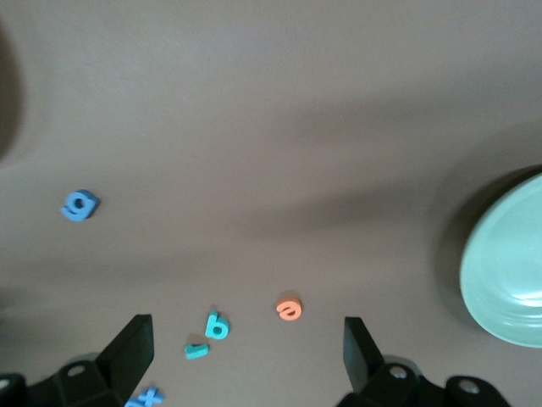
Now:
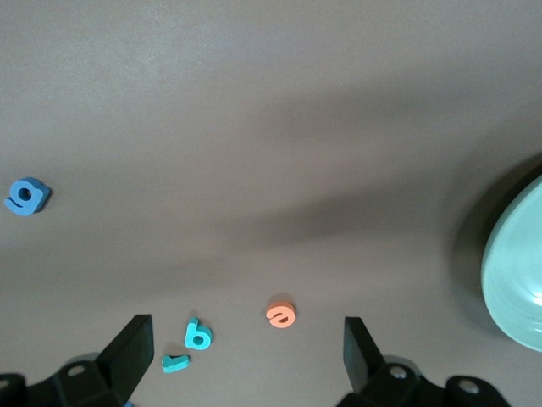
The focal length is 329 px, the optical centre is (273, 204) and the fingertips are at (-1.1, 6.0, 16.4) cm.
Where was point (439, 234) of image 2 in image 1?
[428, 234]
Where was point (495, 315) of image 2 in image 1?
[473, 310]
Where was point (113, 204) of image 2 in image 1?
[150, 210]
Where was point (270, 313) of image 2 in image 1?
[280, 307]
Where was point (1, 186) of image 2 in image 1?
[60, 197]
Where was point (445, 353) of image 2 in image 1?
[432, 346]
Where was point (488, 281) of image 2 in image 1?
[466, 280]
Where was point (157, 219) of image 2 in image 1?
[185, 221]
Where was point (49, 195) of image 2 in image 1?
[98, 204]
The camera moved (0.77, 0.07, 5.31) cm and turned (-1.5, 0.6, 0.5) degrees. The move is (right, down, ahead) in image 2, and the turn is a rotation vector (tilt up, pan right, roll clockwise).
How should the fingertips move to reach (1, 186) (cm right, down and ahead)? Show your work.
Same point in image 1: (60, 197)
Lens distortion: small
With the camera's turn undone = (60, 197) rotated by (1.5, -0.6, -0.5) degrees = (55, 190)
Parallax in x = 55 − 1 = 54 px
Pixels from centre = 55 − 273 = -218 px
Depth = (focal length × move right − pixels from centre × move ahead) ÷ parallax = (329 × 0.77 − (-218) × 5.31) ÷ 54 = (253.33 − (-1157.58)) ÷ 54 = 1410.91 ÷ 54 = 26.1 cm
Right of the camera ≈ -21.9 cm
Down from the camera ≈ -1.4 cm
From the fingertips = (right, down, depth) − fingertips = (-21.9, -1.4, 26.1) − (-1.1, 6.0, 16.4) = (-20.8, -7.4, 9.7) cm
Between the fingers? no
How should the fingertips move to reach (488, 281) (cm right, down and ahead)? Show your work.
Same point in image 1: (466, 280)
Lens distortion: small
With the camera's turn undone = (466, 280) rotated by (1.5, -0.6, -0.5) degrees = (461, 269)
Parallax in x = 461 − 488 = -27 px
Pixels from centre = 461 − 273 = 188 px
Depth = (focal length × move right − pixels from centre × move ahead) ÷ parallax = (329 × 0.77 − 188 × 5.31) ÷ (-27) = (253.33 − 998.28) ÷ (-27) = -744.95 ÷ (-27) = 27.6 cm
Right of the camera ≈ 18.3 cm
Down from the camera ≈ 6.6 cm
From the fingertips = (right, down, depth) − fingertips = (18.3, 6.6, 27.6) − (-1.1, 6.0, 16.4) = (19.4, 0.6, 11.2) cm
Between the fingers? no
